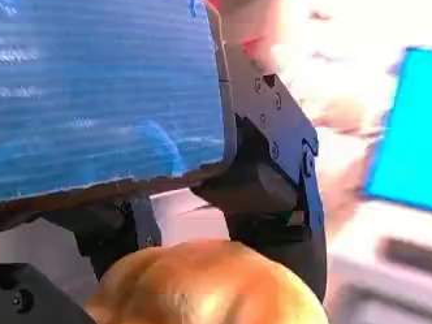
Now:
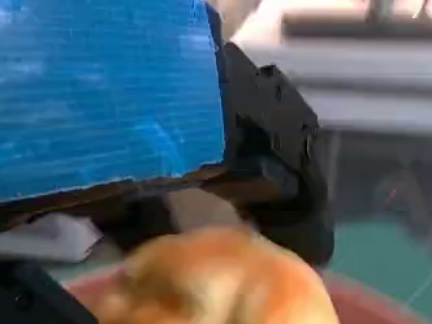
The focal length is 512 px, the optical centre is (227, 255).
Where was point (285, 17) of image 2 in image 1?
[380, 239]
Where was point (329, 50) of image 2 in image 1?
[416, 276]
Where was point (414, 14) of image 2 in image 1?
out of view
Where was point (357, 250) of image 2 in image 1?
out of view
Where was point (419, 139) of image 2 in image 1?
out of view
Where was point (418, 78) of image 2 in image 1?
out of view
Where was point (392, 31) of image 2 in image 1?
out of view
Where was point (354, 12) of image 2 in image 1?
out of view
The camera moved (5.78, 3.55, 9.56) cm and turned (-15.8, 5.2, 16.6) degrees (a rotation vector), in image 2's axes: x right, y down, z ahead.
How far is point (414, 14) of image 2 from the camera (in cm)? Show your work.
Match in image 1: out of view, so can't triangulate
Depth by eye ≈ 105.9 cm
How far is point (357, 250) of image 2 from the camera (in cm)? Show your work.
Match in image 1: out of view, so can't triangulate
Depth by eye ≈ 44.0 cm
